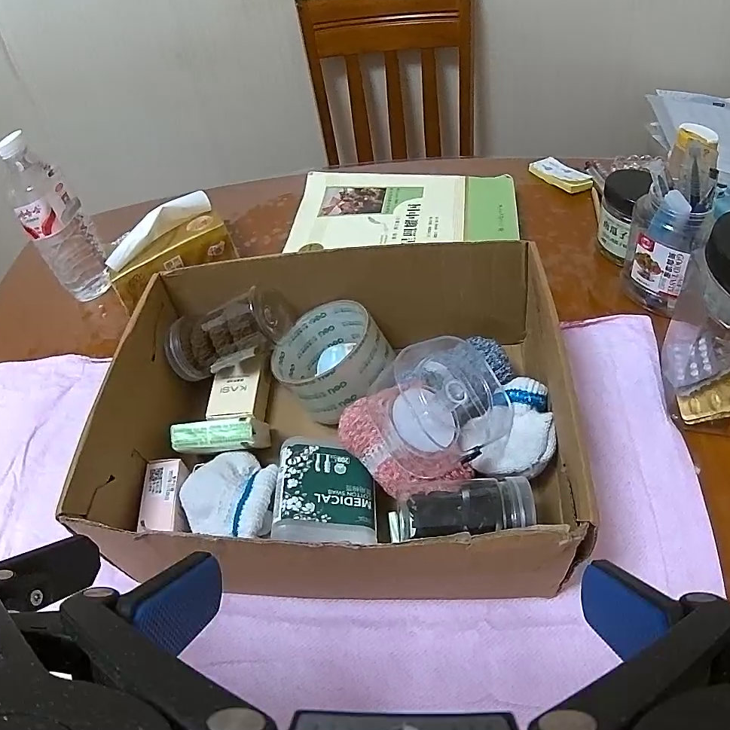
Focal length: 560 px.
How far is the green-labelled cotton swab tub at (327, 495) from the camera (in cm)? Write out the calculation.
True span ≈ 6.0 cm
Edges: (276, 489), (373, 494)
Apparent span = sqrt((373 - 276)^2 + (494 - 489)^2) = 97 px
Distance from the camera = focal length * true span / apparent span = 560 * 6.0 / 97 = 34.6 cm
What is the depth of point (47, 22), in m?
0.89
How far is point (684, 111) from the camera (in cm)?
94.2
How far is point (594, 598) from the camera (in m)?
0.12
